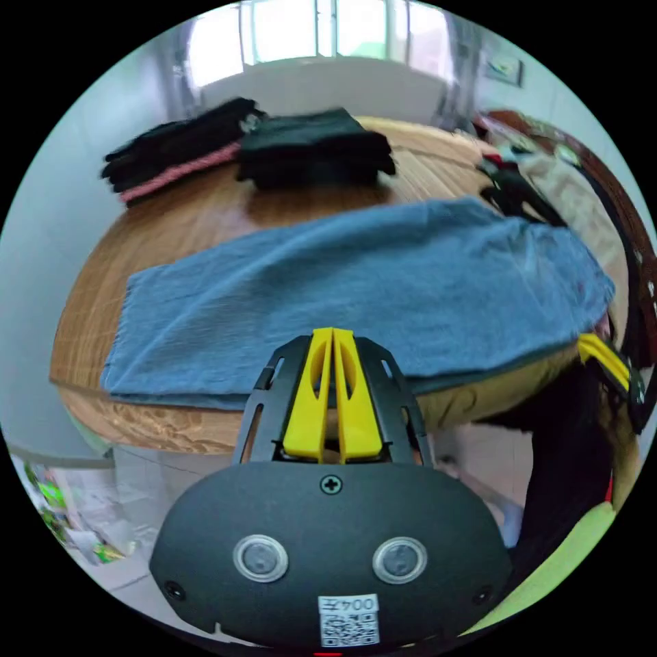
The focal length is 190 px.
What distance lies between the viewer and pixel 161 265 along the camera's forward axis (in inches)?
10.79

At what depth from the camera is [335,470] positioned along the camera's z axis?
1.92 inches

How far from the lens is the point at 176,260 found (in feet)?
0.905
